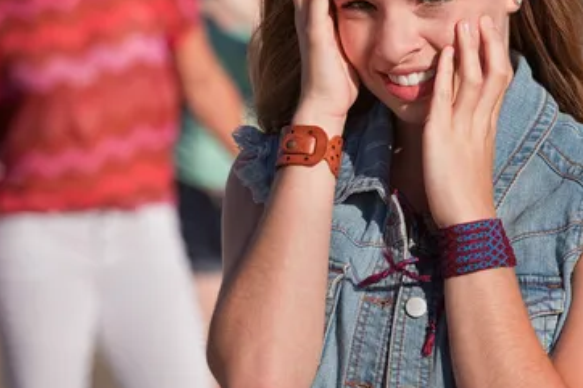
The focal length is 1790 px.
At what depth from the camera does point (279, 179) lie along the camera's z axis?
239 cm

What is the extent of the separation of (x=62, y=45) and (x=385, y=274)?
281 centimetres

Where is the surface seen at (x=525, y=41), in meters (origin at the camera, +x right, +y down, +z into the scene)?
(0.34, -0.22, 2.55)

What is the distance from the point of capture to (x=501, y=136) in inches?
94.7

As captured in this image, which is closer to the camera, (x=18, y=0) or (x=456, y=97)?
(x=456, y=97)

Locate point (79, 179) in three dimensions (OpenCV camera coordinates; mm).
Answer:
(-597, -41, 5050)

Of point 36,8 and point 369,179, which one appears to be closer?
point 369,179

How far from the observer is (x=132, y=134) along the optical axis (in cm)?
512

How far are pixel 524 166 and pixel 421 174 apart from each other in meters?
0.17

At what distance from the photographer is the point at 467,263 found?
7.22ft

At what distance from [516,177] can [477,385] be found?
0.33 metres

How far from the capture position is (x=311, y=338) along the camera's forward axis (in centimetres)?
233

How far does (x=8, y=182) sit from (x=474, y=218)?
3.05m

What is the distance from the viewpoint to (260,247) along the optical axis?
7.75ft

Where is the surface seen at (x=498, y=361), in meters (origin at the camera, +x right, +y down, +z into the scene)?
(0.25, 0.20, 2.16)

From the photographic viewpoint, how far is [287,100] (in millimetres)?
2647

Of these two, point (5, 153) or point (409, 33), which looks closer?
point (409, 33)

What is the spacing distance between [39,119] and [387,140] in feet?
8.79

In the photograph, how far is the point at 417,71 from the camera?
2.33 metres

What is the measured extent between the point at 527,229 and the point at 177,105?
10.1ft

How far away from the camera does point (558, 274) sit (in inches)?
89.5
